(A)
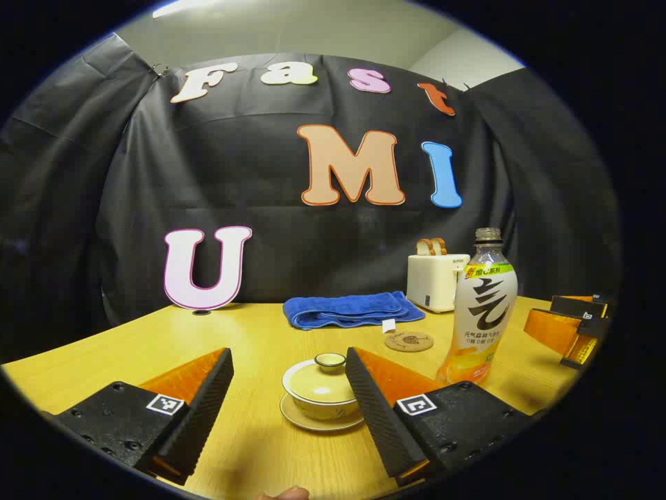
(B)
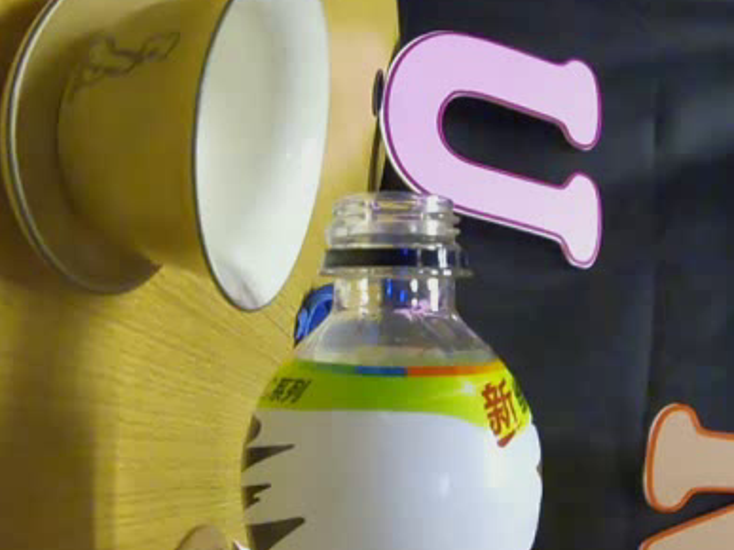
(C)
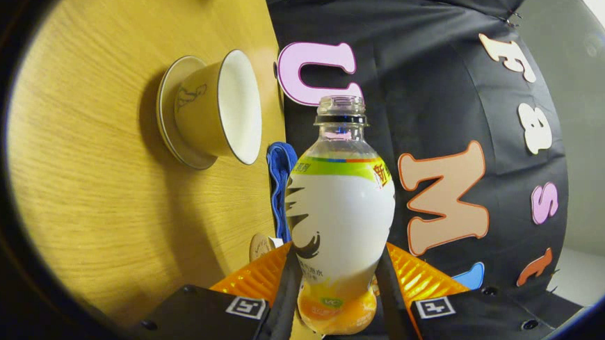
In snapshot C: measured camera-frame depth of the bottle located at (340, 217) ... 9.5 cm
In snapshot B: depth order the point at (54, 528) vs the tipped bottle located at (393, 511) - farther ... the point at (54, 528)
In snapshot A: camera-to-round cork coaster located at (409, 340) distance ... 35.2 cm
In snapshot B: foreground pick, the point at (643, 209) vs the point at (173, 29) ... the point at (173, 29)
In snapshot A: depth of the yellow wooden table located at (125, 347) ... 21.2 cm
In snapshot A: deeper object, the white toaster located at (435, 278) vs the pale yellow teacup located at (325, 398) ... the white toaster
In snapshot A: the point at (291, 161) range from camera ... 63.0 cm
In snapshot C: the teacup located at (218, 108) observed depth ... 10.2 cm
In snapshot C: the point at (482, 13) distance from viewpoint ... 61.3 cm
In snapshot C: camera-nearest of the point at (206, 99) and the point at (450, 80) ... the point at (206, 99)
